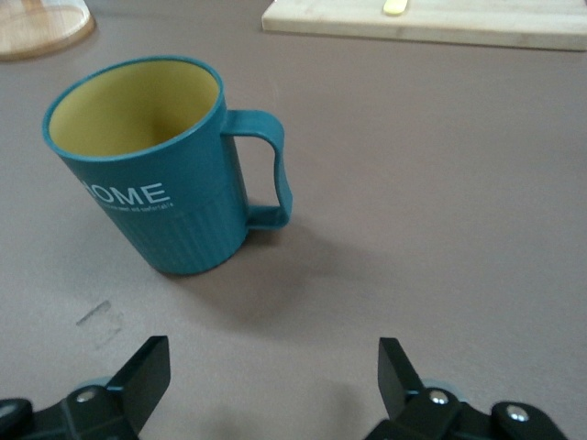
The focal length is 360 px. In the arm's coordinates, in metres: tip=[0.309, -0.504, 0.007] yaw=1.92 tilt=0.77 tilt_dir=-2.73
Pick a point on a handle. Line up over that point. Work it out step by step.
Handle: at (260, 124)
Where the gripper would land: (278, 369)
Offset right in the image ≈ 0.000 m
Offset up in the image ≈ 0.086 m
Image right, in the arm's axes = (cos(yaw), sin(yaw)) = (cos(1.92), sin(1.92)) = (-0.342, 0.940)
Image up, in the arm's axes = (-sin(yaw), cos(yaw)) = (-0.940, -0.342)
Move = offset right × image right + offset up × image up = 0.000 × (-0.342, 0.940) + 0.086 × (-0.940, -0.342) = (-0.081, -0.029) m
Target = tip + move = (0.309, -0.504) + (-0.081, -0.029) = (0.228, -0.533) m
Distance to move = √((-0.081)² + (-0.029)²) = 0.086 m
Lined up before the move (within 0.02 m)? 0.086 ≥ 0.02, so no
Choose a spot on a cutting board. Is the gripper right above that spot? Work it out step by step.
Cutting board: at (515, 23)
Where the gripper would land: (278, 369)
Offset right in the image ≈ 0.229 m
Offset up in the image ≈ 0.311 m
Image right, in the arm's axes = (cos(yaw), sin(yaw)) = (cos(1.92), sin(1.92)) = (-0.342, 0.940)
Image up, in the arm's axes = (-sin(yaw), cos(yaw)) = (-0.940, -0.342)
Move = offset right × image right + offset up × image up = 0.229 × (-0.342, 0.940) + 0.311 × (-0.940, -0.342) = (-0.371, 0.109) m
Target = tip + move = (0.309, -0.504) + (-0.371, 0.109) = (-0.062, -0.395) m
Distance to move = √((-0.371)² + 0.109²) = 0.387 m
Lined up (within 0.02 m)? 0.387 ≥ 0.02, so no
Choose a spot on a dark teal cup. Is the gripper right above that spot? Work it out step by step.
Dark teal cup: at (143, 130)
Where the gripper would land: (278, 369)
Offset right in the image ≈ -0.077 m
Offset up in the image ≈ 0.123 m
Image right, in the arm's axes = (cos(yaw), sin(yaw)) = (cos(1.92), sin(1.92)) = (-0.342, 0.940)
Image up, in the arm's axes = (-sin(yaw), cos(yaw)) = (-0.940, -0.342)
Move = offset right × image right + offset up × image up = -0.077 × (-0.342, 0.940) + 0.123 × (-0.940, -0.342) = (-0.089, -0.114) m
Target = tip + move = (0.309, -0.504) + (-0.089, -0.114) = (0.220, -0.618) m
Distance to move = √((-0.089)² + (-0.114)²) = 0.145 m
Lined up (within 0.02 m)? 0.145 ≥ 0.02, so no
